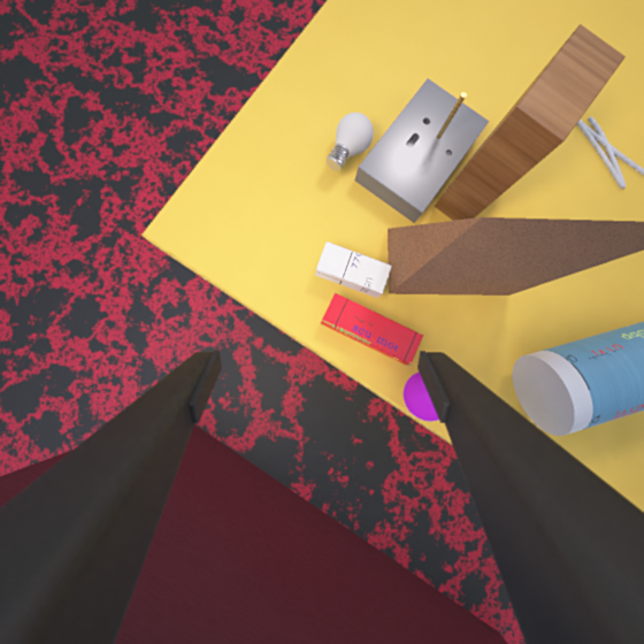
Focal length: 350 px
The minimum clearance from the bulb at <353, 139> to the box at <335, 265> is 7.3 centimeters.
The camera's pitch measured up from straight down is 8°.
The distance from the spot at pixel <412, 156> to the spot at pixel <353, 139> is 5.7 centimeters.
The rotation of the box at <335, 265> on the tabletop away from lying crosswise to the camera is 20°.
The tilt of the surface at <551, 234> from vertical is 0°.
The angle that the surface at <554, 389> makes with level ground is 90°.
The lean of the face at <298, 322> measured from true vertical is 90°.
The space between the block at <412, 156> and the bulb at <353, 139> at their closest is 0.6 centimeters.
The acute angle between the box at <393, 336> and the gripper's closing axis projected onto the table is 26°.
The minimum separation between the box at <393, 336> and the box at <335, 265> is 1.3 centimeters.
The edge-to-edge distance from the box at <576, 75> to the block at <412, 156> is 0.5 centimeters.
